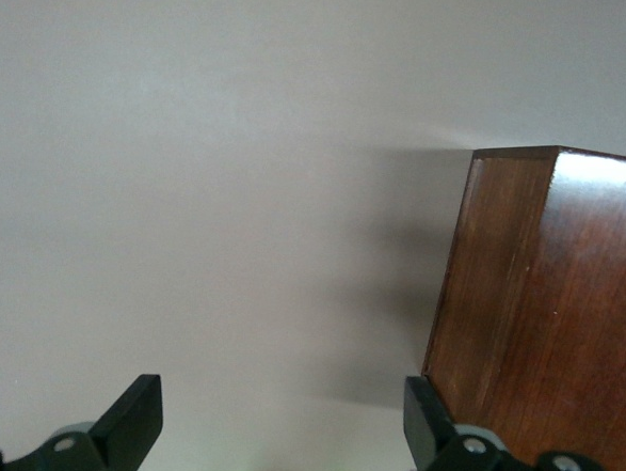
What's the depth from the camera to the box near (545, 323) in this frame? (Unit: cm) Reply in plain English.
Estimated at 39.3cm.
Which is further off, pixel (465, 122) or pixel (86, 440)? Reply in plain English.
The farther one is pixel (465, 122).
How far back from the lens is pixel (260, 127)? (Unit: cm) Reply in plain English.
57.3cm, roughly.
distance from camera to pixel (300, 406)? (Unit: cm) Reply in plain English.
Estimated at 64.9cm.
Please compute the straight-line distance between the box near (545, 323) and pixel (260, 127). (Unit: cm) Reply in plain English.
Approximately 41.6cm.
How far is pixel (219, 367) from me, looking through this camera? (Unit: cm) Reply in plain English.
Somewhere near 64.0cm.
